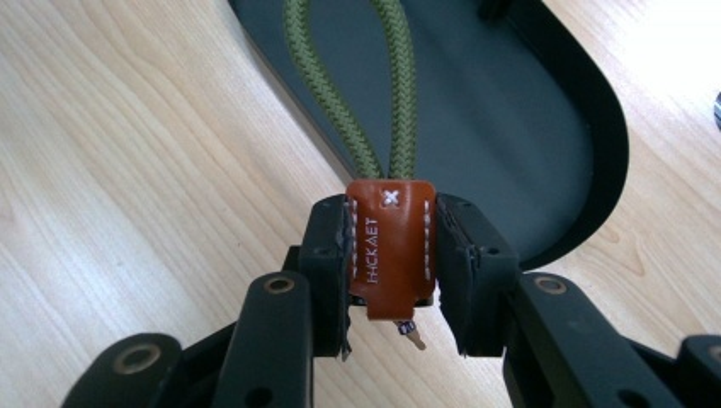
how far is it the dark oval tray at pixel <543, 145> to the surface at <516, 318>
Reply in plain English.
Around 7.9 inches.
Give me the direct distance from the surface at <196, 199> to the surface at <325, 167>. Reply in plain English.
The distance is about 3.3 inches.
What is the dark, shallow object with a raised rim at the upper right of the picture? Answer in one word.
Tray
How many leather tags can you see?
There is one leather tag.
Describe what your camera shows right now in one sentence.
My black gripper is holding a brown leather tag attached to a green cord loop, above a light wooden surface with a dark tray on it.
